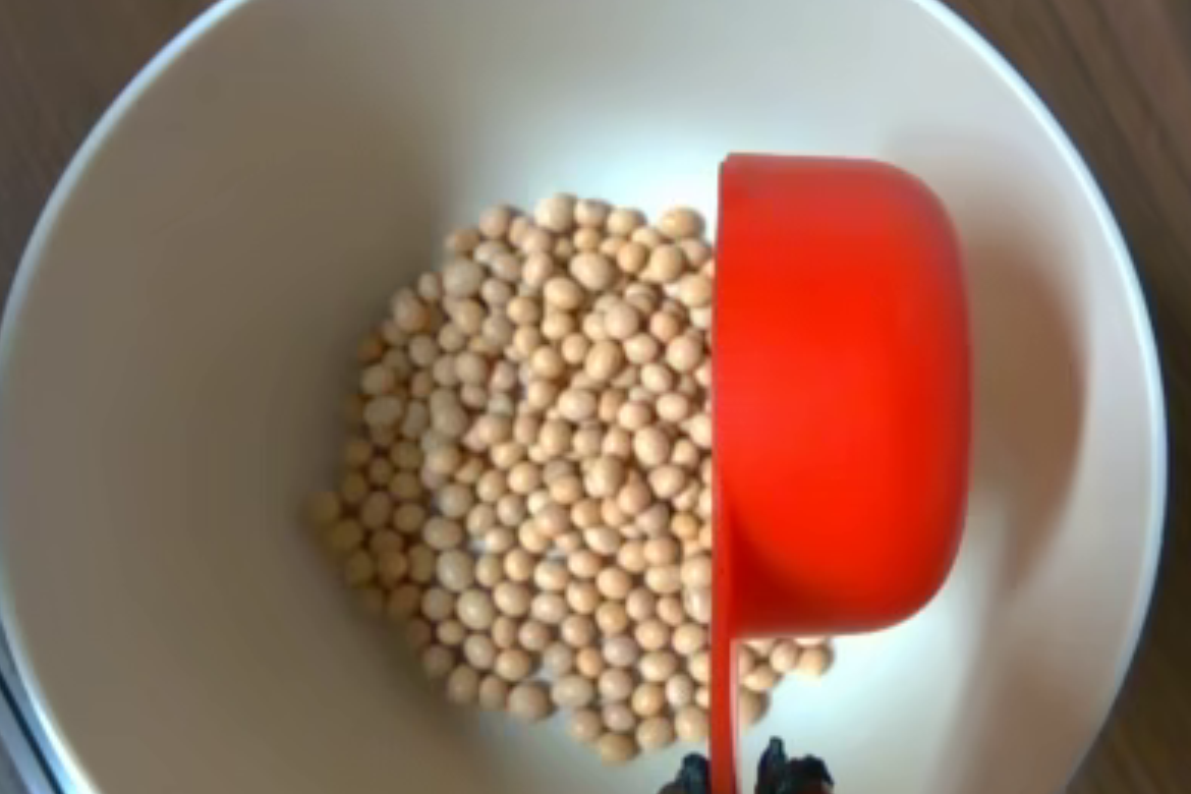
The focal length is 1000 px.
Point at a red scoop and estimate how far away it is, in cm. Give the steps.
Pixel: (841, 300)
Opposite edges: (711, 489), (962, 492)
Apparent size = sqrt((962 - 711)^2 + (492 - 489)^2) = 251 px
True size: about 2.9 cm
Depth = focal length * true size / apparent size = 1000 * 2.9 / 251 = 11.6 cm
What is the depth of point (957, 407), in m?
0.111
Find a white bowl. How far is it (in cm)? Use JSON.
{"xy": [401, 90], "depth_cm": 17.1}
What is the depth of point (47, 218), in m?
0.140
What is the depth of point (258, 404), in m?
0.183
